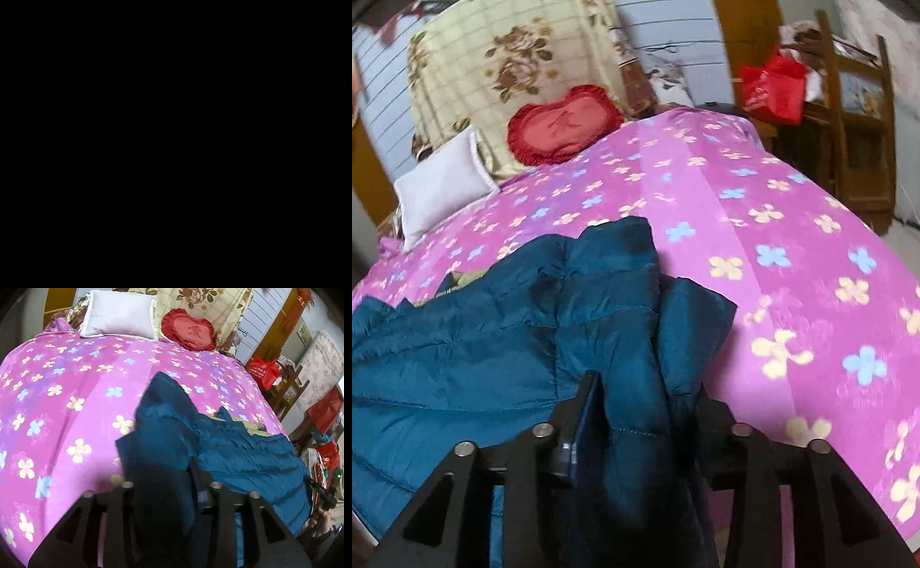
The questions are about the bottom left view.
The depth of the red heart-shaped cushion near (190,332) is 75.1 cm.
Measured point to point, pixel (122,332) and the red heart-shaped cushion near (190,332) are 50.4 cm apart.
The scene depth at the pink flowered bedspread near (71,378) is 23.8 cm.
Of pixel (165,346) and pixel (127,352), the one nearer the lens is pixel (127,352).
From the viewpoint of this photo, pixel (194,340) is 77.6 cm away.
The range from the camera to pixel (234,410) is 41.7 cm.
